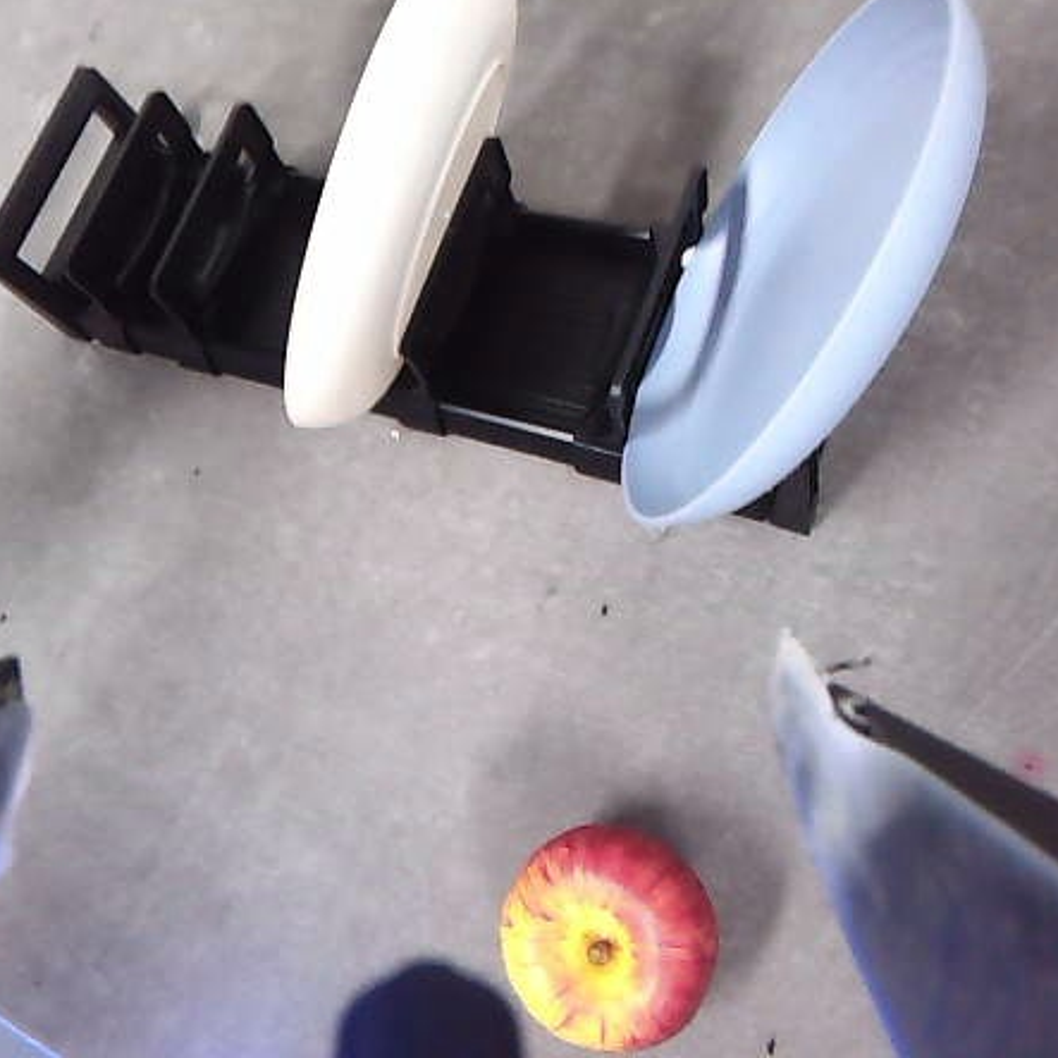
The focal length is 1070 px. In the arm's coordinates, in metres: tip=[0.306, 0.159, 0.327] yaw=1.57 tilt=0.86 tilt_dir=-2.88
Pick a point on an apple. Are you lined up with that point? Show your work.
Apple: pixel (607, 935)
Spot straight below the gripper: (629, 886)
Offset right in the picture: about -0.009 m
Offset up in the picture: about -0.014 m
Picture right, in the arm's axes = (cos(yaw), sin(yaw)) = (cos(1.57), sin(1.57)) = (0.001, 1.000)
Picture up, in the arm's axes = (-sin(yaw), cos(yaw)) = (-1.000, 0.001)
Move = offset right * picture right + offset up * picture up = -0.009 * (0.001, 1.000) + (-0.014) * (-1.000, 0.001) = (0.014, -0.009) m
New position = tip + move = (0.306, 0.159) + (0.014, -0.009) = (0.320, 0.150) m
Length of the move = sqrt(0.014^2 + (-0.009)^2) = 0.017 m
Lined up (within 0.02 m)? 0.017 < 0.02, so yes
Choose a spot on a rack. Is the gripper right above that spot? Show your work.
Rack: pixel (526, 330)
Spot straight below the gripper: (629, 886)
Offset right in the picture: about -0.031 m
Offset up in the picture: about 0.245 m
Picture right, in the arm's axes = (cos(yaw), sin(yaw)) = (cos(1.57), sin(1.57)) = (0.001, 1.000)
Picture up, in the arm's axes = (-sin(yaw), cos(yaw)) = (-1.000, 0.001)
Move = offset right * picture right + offset up * picture up = -0.031 * (0.001, 1.000) + 0.245 * (-1.000, 0.001) = (-0.245, -0.031) m
New position = tip + move = (0.306, 0.159) + (-0.245, -0.031) = (0.061, 0.128) m
Length of the move = sqrt((-0.245)^2 + (-0.031)^2) = 0.247 m
Lined up (within 0.02 m)? 0.247 >= 0.02, so no
